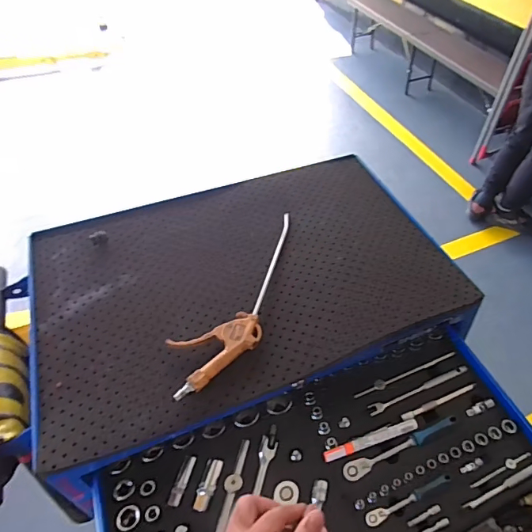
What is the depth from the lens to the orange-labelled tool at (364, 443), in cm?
64.6
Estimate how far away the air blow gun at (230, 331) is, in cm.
71.5
